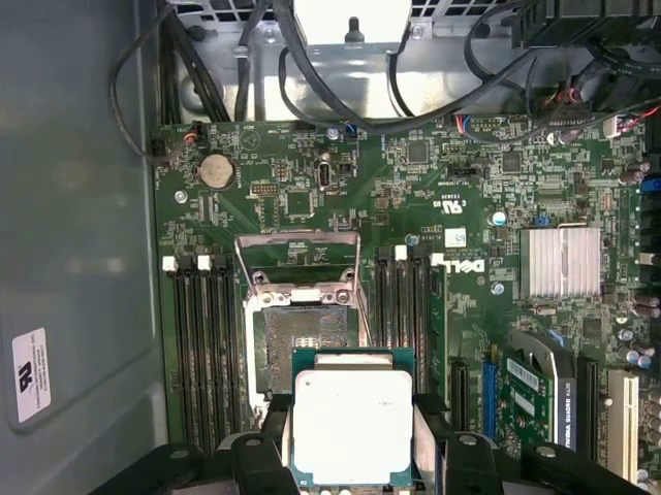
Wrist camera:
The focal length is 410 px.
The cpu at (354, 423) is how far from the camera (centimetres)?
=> 14.6
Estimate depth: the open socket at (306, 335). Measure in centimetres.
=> 25.6
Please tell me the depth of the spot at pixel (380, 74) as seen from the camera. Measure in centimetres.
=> 26.2
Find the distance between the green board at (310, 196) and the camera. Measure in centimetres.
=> 25.4
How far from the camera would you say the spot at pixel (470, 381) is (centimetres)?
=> 26.2
